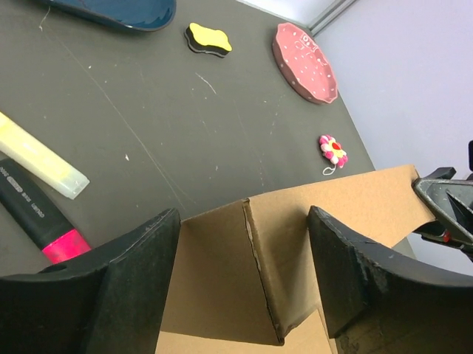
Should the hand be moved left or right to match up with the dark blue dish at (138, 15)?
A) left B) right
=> A
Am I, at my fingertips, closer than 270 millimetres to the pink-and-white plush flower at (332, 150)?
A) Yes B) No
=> B
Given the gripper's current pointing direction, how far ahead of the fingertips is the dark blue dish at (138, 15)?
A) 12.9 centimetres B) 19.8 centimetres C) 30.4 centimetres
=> C
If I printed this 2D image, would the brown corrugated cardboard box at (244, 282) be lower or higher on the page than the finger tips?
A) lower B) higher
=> A
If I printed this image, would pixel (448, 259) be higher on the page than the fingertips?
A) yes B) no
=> B
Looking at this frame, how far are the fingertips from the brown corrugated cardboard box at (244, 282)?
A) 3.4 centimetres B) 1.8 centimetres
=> A
